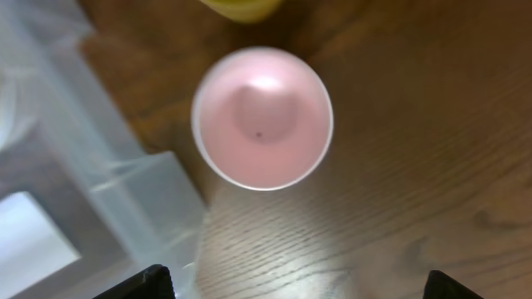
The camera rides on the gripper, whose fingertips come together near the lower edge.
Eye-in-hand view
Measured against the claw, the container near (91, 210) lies left.
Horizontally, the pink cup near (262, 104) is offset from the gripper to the left.
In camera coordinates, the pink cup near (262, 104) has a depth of 25 centimetres.
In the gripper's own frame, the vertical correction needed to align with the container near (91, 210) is 6 centimetres down.
